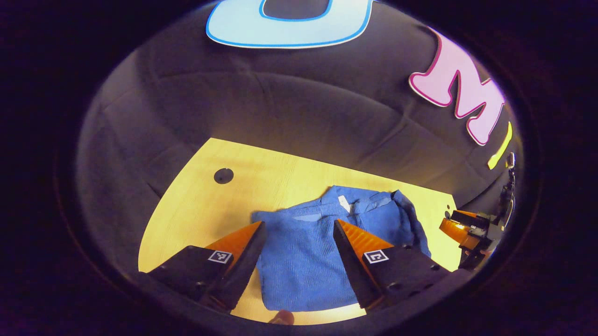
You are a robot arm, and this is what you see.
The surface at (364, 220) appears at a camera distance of 0.333 m.
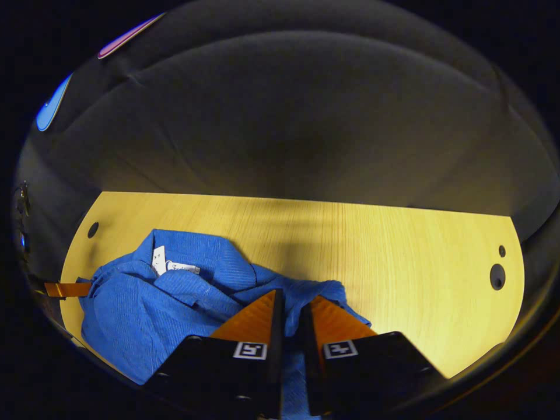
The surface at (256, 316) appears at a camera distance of 0.098 m.
